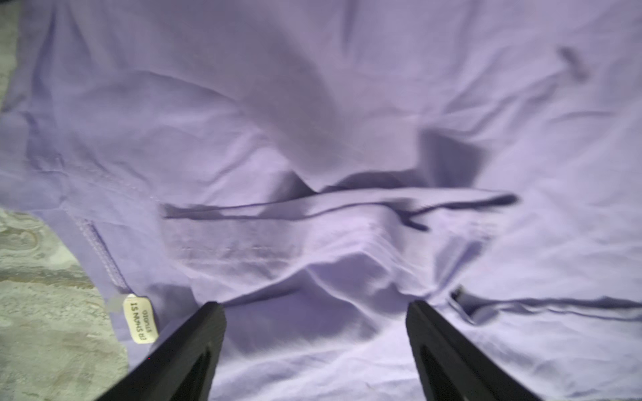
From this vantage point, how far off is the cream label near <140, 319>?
160 millimetres
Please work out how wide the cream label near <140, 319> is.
20 millimetres
